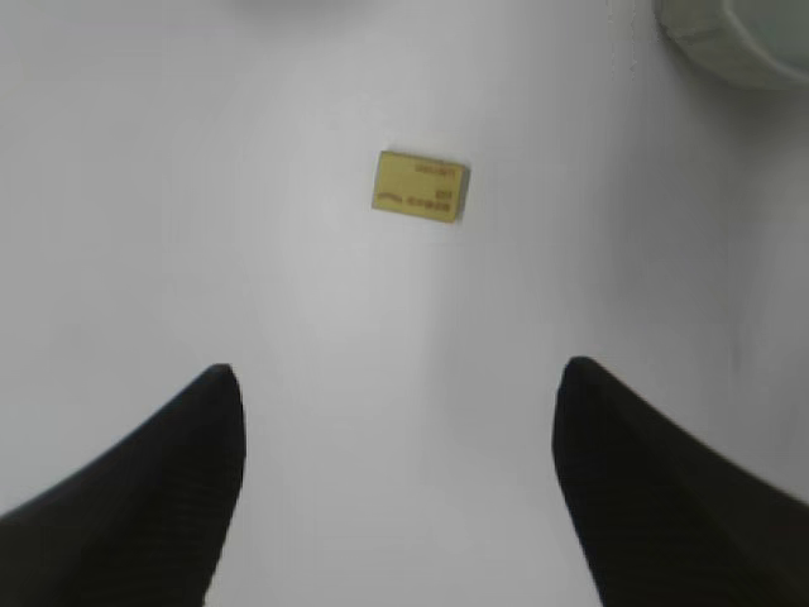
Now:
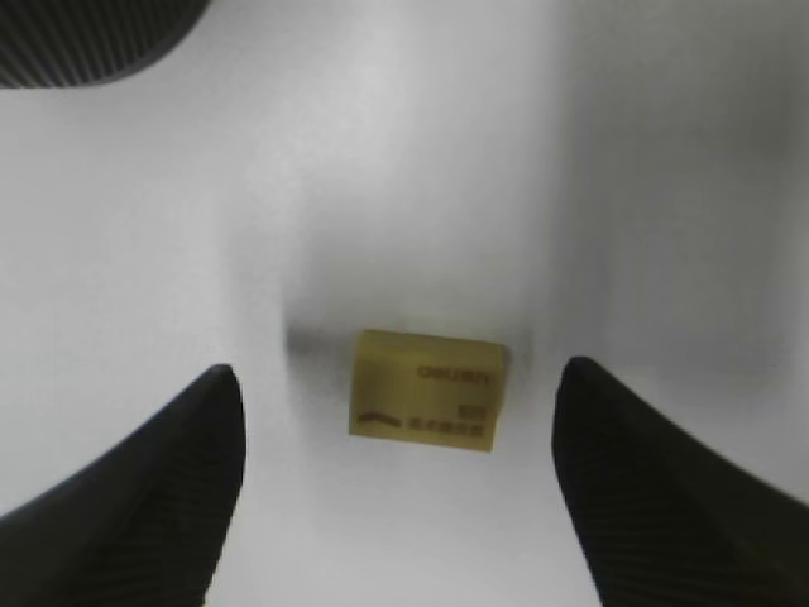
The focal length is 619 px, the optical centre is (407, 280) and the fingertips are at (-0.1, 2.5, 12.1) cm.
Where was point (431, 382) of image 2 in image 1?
[421, 174]
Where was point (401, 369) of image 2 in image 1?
[404, 166]
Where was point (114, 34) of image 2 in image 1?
out of view
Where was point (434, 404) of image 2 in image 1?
[422, 188]
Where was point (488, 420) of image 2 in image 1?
[453, 200]
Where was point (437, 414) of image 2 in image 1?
[424, 195]
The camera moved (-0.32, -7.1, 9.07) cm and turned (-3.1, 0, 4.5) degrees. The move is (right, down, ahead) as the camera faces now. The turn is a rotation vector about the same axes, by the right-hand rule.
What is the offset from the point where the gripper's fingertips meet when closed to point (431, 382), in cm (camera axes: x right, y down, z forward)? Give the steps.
Match in image 1: (421, 174)
Lens distortion: small
Corrected for the turn = (421, 174) rotated by (3.1, 0, -4.5) degrees = (411, 138)
Parallax in y = 138 - 382 = -244 px
Pixels from centre = 138 - 280 = -142 px
Depth = (focal length * move down - pixels from centre * move ahead) / parallax = (619 * (-7.1) - (-142) * 9.07) / (-244) = (-4394.9 - (-1287.94)) / (-244) = -3106.96 / (-244) = 12.7 cm
Right of the camera = (x - centre x) * depth / focal length = (431 - 407) * 12.7 / 619 = 0.5 cm
Down from the camera = (y - centre y) * depth / focal length = (382 - 280) * 12.7 / 619 = 2.1 cm
From the fingertips = (right, down, depth) - fingertips = (0.5, 2.1, 12.7) - (-0.1, 2.5, 12.1) = (0.6, -0.4, 0.6) cm
Would the fingertips close on that exact spot? maybe
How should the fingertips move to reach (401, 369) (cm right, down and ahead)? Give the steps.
Match in image 1: (404, 166)
Lens distortion: small
Corrected for the turn = (404, 166) rotated by (3.1, 0, -4.5) degrees = (394, 132)
Parallax in y = 132 - 369 = -237 px
Pixels from centre = 132 - 280 = -148 px
Depth = (focal length * move down - pixels from centre * move ahead) / parallax = (619 * (-7.1) - (-148) * 9.07) / (-237) = (-4394.9 - (-1342.36)) / (-237) = -3052.54 / (-237) = 12.9 cm
Right of the camera = (x - centre x) * depth / focal length = (401 - 407) * 12.9 / 619 = -0.1 cm
Down from the camera = (y - centre y) * depth / focal length = (369 - 280) * 12.9 / 619 = 1.9 cm
From the fingertips = (right, down, depth) - fingertips = (-0.1, 1.9, 12.9) - (-0.1, 2.5, 12.1) = (0.0, -0.6, 0.8) cm
Would the fingertips close on that exact spot? maybe
